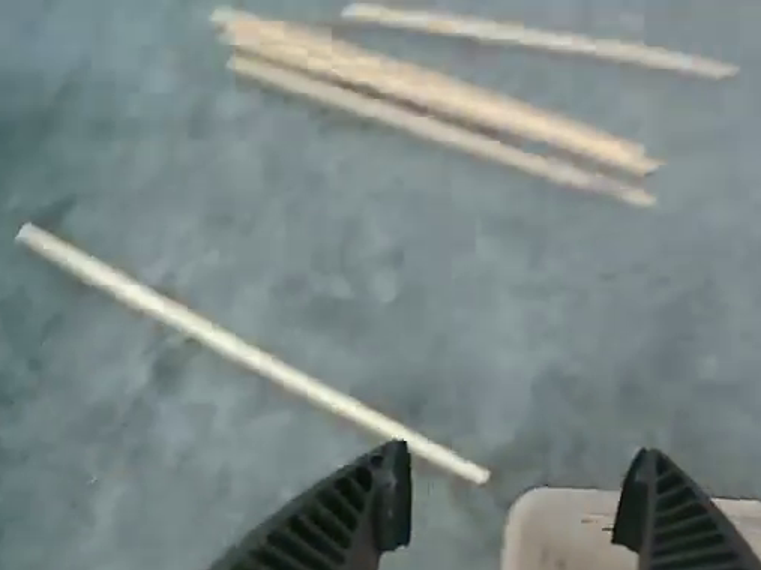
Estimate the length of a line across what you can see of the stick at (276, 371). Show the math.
Physical size ≈ 19.9 cm
Endpoints: (20, 233), (482, 482)
Size in pixels = √((482 - 20)² + (482 - 233)²) = 525 px
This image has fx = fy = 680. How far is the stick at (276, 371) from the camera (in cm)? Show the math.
Depth = focal length × physical size / size in pixels = 680 × 19.9 / 525 = 25.8 cm
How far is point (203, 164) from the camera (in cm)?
27.1
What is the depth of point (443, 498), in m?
0.28
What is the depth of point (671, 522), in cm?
10.8
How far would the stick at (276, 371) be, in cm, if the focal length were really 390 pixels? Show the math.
Depth = focal length × physical size / size in pixels = 390 × 19.9 / 525 = 14.8 cm
